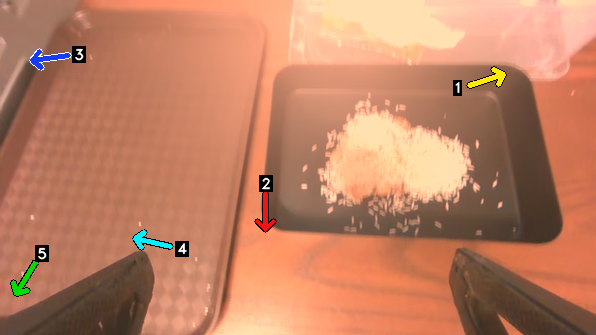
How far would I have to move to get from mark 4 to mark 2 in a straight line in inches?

About 5.7 in.

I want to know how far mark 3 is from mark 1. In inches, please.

About 22.5 in.

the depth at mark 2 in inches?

About 12.7 in.

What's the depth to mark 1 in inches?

About 12.6 in.

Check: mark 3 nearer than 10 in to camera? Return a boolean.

False

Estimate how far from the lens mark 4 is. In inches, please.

About 12.9 in.

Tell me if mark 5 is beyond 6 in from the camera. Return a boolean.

True

